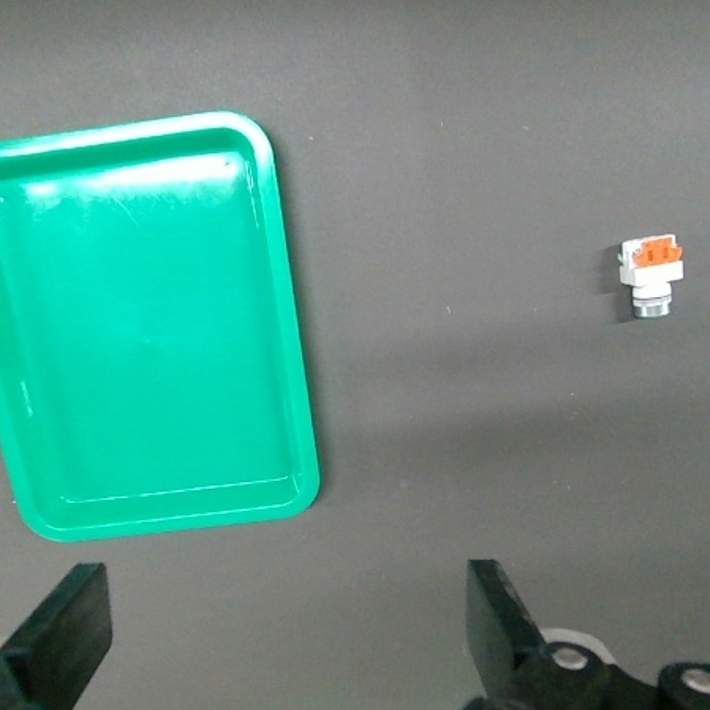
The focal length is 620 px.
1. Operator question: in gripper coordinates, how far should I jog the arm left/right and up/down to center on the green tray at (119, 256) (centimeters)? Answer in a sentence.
To line the gripper up with the green tray at (119, 256) in its own frame, it should move 16.3 cm to the left and 12.5 cm up.
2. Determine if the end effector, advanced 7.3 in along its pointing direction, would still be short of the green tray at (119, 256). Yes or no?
yes
